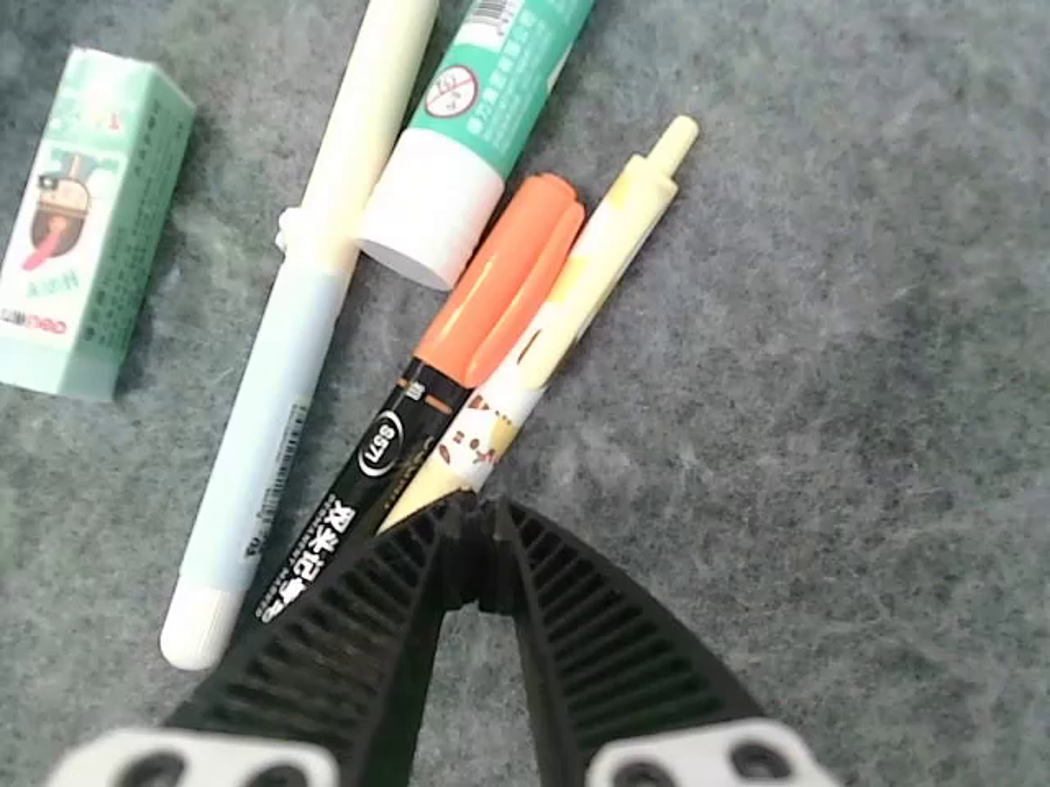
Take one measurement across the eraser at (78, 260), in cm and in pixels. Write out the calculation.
Real span: about 5.8 cm
Opposite edges: (41, 391), (136, 60)
Span in the image = sqrt((136 - 41)^2 + (391 - 60)^2) = 344 px
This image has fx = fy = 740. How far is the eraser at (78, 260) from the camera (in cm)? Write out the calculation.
Distance from the camera = focal length * real span / span in the image = 740 * 5.8 / 344 = 12.5 cm
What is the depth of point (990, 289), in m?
0.141
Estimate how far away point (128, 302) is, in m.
0.132
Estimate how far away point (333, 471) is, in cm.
13.5
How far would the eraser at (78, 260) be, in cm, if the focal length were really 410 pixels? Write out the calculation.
Distance from the camera = focal length * real span / span in the image = 410 * 5.8 / 344 = 6.9 cm
